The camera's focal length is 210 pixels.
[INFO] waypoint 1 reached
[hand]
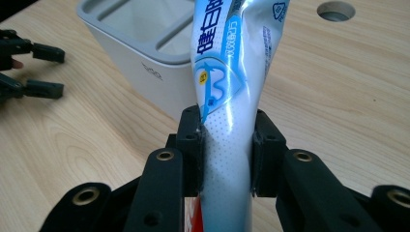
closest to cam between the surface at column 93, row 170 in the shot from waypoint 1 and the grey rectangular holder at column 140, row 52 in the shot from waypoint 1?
The grey rectangular holder at column 140, row 52 in the shot from waypoint 1.
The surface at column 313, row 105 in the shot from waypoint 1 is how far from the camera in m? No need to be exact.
0.23 metres.
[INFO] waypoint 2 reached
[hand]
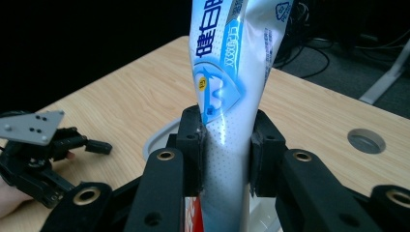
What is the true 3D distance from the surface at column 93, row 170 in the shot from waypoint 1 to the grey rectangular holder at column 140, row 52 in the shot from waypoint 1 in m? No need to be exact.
0.16 metres.
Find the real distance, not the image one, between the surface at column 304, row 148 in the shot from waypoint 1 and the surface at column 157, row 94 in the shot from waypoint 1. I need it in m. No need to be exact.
0.15 metres.
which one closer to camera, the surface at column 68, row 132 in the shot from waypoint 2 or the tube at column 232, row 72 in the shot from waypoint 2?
The tube at column 232, row 72 in the shot from waypoint 2.
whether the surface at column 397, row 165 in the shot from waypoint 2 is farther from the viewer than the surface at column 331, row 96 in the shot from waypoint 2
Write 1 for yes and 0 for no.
0
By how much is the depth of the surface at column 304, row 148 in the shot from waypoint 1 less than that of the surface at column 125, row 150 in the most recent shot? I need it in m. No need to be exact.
0.16 metres.
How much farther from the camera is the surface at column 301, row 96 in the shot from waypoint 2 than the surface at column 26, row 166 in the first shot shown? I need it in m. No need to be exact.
0.16 metres.
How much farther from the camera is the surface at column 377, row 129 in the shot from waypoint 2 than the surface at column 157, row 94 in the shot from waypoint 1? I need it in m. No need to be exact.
0.13 metres.
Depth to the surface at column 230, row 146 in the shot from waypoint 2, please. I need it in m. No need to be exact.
0.08 metres.
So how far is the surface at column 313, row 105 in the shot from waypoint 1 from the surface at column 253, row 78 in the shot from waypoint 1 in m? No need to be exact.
0.18 metres.
